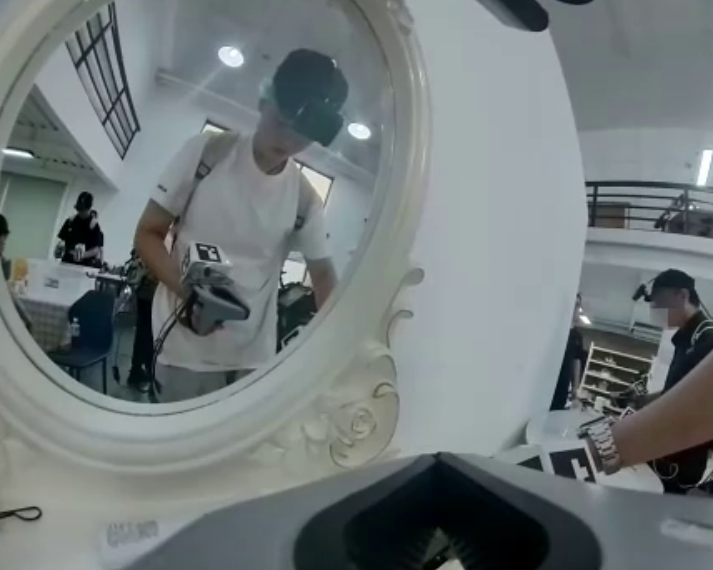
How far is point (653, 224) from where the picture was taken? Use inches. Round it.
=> 76in
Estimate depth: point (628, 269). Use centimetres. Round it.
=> 199cm
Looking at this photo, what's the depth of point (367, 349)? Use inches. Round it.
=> 13in
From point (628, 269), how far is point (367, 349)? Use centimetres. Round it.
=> 367cm
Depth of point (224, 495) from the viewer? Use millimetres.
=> 223mm
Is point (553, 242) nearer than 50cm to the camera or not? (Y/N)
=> N
